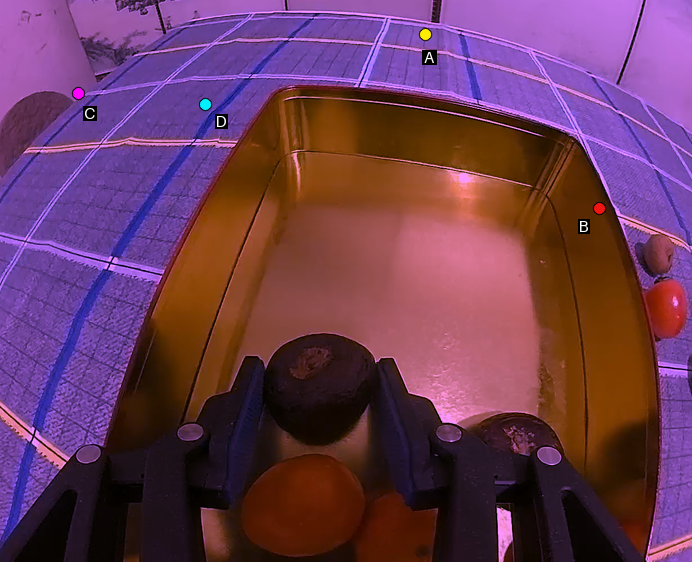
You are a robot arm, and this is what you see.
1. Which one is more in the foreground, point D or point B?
point B
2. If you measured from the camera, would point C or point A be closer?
point A
